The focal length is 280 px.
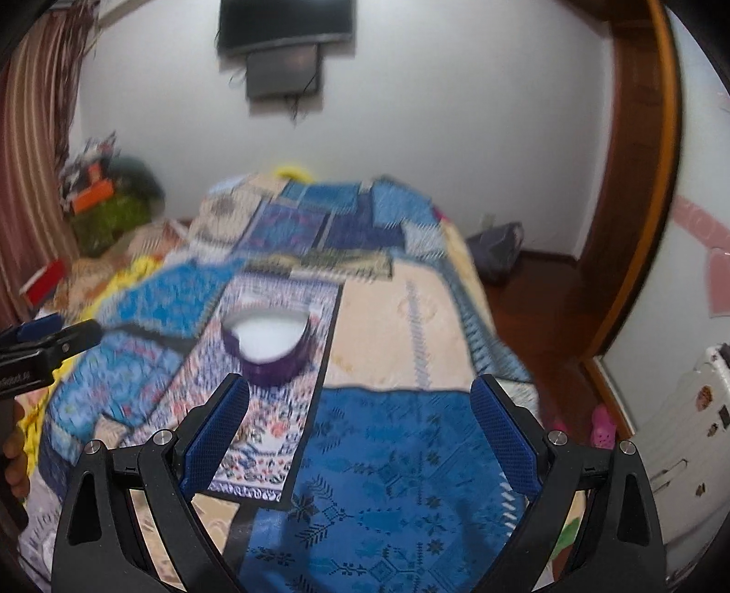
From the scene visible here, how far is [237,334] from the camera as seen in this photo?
26.7cm

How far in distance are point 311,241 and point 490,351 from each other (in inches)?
18.38

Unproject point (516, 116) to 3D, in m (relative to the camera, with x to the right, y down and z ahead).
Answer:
(0.898, -1.057, 1.252)

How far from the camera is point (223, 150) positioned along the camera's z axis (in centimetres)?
135.6

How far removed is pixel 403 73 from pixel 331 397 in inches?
62.08

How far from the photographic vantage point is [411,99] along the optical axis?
1245 mm

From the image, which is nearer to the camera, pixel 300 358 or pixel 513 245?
pixel 300 358

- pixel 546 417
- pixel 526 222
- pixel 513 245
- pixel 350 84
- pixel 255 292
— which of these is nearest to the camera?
pixel 546 417

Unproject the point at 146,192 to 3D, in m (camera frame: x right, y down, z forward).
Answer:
(-1.393, -0.678, 1.329)

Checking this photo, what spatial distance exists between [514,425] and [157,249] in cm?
124.4

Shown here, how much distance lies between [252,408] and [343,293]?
21.6 cm

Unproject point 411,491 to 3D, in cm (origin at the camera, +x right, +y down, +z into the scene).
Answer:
(3.5, 14.1, 17.0)

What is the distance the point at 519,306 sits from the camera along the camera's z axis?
135.9cm

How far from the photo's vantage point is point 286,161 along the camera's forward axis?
4.718 feet

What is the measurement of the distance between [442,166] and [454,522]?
1.651 m

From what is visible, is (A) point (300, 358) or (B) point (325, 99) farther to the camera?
(B) point (325, 99)

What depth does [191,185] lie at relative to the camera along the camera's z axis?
4.768 ft

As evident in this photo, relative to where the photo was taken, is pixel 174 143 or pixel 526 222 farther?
pixel 526 222

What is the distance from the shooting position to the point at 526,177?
147.9cm

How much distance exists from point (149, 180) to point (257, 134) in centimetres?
76.0

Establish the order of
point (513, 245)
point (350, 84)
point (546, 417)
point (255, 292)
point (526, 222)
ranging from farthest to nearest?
point (526, 222), point (513, 245), point (350, 84), point (255, 292), point (546, 417)

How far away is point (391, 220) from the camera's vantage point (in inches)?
30.33

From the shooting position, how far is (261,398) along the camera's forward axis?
24.0 centimetres
